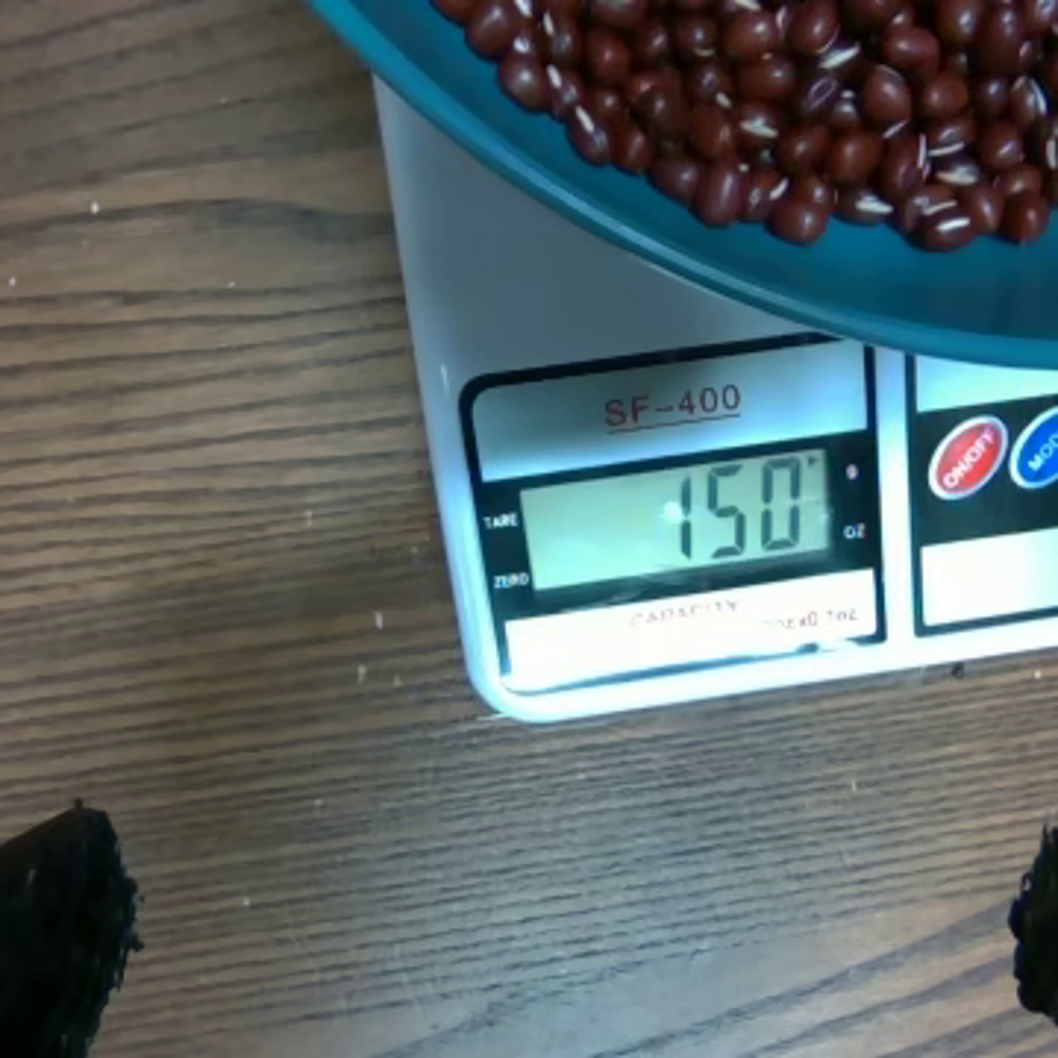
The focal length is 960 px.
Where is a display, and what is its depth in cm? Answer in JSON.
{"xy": [683, 518], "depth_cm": 16.2}
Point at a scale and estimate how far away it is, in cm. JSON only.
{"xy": [765, 504], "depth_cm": 16.3}
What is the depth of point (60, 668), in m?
0.176
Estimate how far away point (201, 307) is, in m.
0.169
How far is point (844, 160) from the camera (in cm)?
12.5
